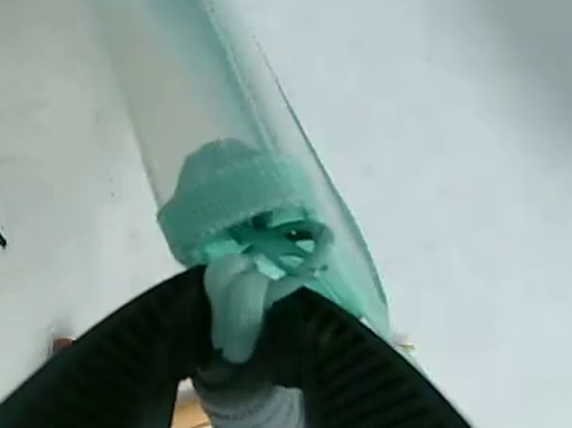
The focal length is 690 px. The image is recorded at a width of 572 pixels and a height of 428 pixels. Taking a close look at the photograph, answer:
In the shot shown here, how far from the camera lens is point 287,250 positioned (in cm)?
14.0

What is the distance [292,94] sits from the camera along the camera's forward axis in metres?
0.337

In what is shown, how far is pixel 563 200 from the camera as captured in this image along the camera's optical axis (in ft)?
1.347

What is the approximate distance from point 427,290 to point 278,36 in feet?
0.496

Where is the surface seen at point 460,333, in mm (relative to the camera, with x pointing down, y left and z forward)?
(63, -92, 374)

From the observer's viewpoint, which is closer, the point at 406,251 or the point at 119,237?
the point at 119,237

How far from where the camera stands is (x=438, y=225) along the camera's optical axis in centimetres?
37.1

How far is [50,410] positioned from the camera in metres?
0.092

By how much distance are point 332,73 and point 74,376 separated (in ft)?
0.891

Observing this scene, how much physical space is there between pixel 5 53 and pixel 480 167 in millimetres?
249

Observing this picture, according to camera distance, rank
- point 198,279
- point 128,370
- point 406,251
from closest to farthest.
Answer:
point 128,370
point 198,279
point 406,251

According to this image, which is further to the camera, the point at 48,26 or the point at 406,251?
the point at 406,251

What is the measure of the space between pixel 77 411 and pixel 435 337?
0.970ft

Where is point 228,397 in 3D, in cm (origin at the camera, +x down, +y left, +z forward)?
(3.4, 1.1, 13.0)

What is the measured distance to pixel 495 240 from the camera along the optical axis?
38.7 cm

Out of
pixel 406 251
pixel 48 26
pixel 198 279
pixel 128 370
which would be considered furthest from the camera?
pixel 406 251

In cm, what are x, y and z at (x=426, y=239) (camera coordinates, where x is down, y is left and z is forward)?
(1.3, -7.3, 36.7)

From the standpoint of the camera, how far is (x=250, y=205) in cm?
12.9

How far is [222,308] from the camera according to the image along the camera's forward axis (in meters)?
0.121

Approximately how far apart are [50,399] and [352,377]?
42mm

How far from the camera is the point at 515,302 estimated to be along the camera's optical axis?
0.391 metres

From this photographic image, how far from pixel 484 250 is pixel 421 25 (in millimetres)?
127

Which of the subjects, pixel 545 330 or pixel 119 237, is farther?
pixel 545 330
